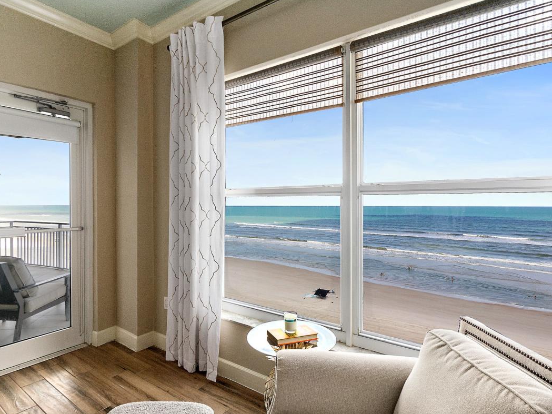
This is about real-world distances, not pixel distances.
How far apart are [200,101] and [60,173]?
1.39 metres

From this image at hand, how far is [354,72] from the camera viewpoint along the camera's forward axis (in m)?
1.90

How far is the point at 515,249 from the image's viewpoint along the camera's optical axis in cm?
151

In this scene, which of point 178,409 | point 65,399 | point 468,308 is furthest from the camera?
point 65,399

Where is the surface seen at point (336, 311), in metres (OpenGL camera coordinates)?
(0.38, -0.66, -2.04)

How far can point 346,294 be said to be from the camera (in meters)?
1.92

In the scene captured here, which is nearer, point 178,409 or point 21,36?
point 178,409

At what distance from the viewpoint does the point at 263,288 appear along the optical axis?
245cm

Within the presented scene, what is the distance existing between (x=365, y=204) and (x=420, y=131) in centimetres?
49

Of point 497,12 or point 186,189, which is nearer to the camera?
point 497,12

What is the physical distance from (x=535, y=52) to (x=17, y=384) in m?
3.53

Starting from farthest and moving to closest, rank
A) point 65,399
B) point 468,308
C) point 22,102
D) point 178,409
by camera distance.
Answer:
point 22,102
point 65,399
point 468,308
point 178,409

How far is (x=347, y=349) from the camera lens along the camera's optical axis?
6.13 ft

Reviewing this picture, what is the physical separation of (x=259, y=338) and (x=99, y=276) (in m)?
1.84

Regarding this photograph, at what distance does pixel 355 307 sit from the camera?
1.91 m

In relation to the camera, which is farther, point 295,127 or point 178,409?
point 295,127

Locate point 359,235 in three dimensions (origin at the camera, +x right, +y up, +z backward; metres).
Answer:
(0.48, -0.17, -1.90)

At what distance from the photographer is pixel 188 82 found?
239 centimetres

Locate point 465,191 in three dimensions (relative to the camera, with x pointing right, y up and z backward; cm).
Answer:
(92, 7, -159)

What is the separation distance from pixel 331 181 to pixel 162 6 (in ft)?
6.11

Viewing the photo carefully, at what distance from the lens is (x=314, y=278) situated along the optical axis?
2.23 m

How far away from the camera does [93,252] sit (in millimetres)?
2839

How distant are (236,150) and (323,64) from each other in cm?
92
